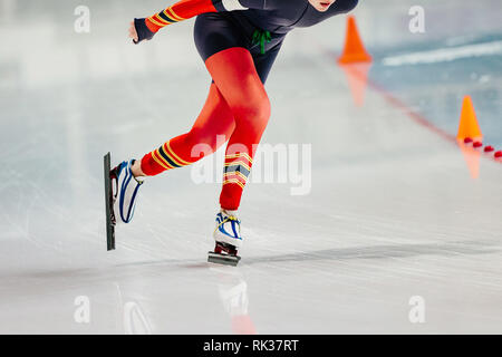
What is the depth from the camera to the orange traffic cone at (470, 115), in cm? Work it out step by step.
Edge pixels: (469, 95), (468, 138)
Real size across the view ≈ 26.3 cm
Apparent size = √((469 − 468)² + (138 − 95)²) = 43 px
Focal length ≈ 1880 px
Depth = focal length × real size / apparent size = 1880 × 26.3 / 43 = 1149.9 cm
